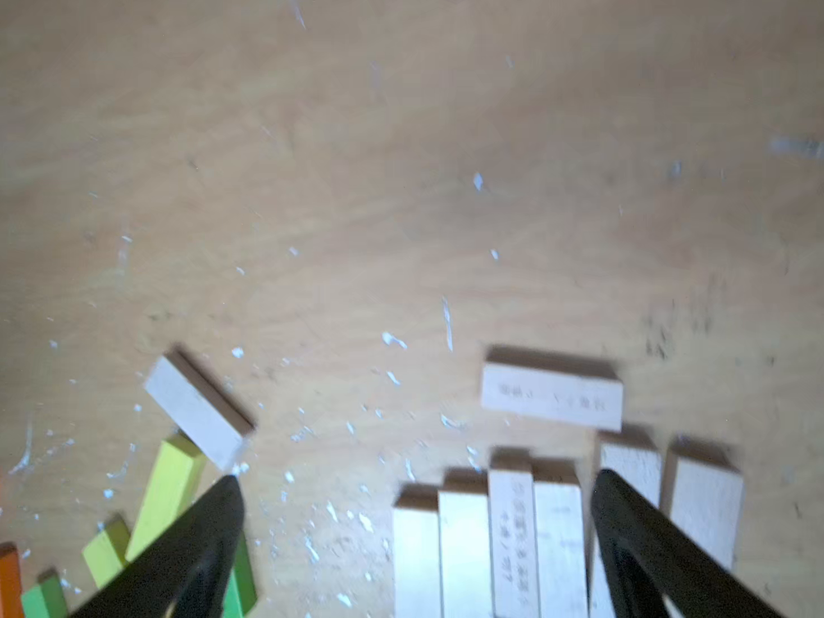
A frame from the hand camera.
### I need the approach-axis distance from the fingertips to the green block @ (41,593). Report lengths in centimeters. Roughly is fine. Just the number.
10

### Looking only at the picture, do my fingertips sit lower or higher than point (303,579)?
higher

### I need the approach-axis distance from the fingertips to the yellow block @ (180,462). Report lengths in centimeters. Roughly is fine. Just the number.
12

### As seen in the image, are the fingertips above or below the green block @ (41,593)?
above

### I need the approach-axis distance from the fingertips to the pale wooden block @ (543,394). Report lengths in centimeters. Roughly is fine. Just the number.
10

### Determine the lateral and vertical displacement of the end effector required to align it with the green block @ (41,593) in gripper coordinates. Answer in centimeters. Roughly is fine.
29 to the left, then 25 down

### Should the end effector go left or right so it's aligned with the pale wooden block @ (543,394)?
right

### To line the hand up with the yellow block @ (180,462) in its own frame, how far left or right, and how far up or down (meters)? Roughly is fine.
0.16 to the left, then 0.14 down

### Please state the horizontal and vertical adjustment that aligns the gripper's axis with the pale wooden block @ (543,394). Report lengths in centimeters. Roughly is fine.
7 to the right, then 6 down

